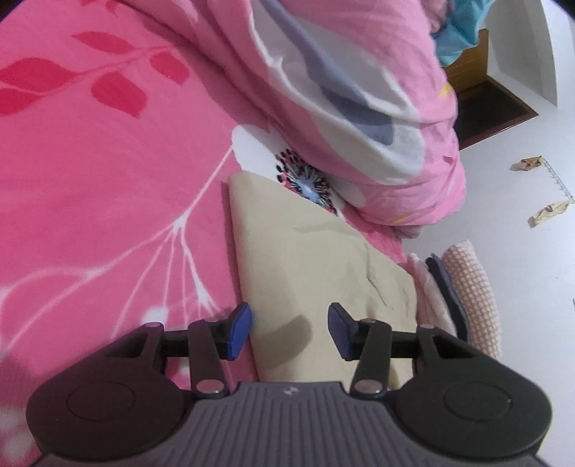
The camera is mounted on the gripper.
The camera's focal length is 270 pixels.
Measured point to point, the surface at (x=257, y=232) and the pink bedsheet located at (x=107, y=198) are 109 millimetres apart.
The camera is separated from the surface at (x=116, y=62) by 143 millimetres.
When the bunched pink floral quilt located at (x=341, y=89) and the pink bedsheet located at (x=107, y=198) are compared by distance to the camera, the closer is the pink bedsheet.
The picture puts the surface at (x=365, y=120) at a depth of 282 millimetres.
By my estimate, the surface at (x=500, y=135) is 1499 millimetres from the camera.
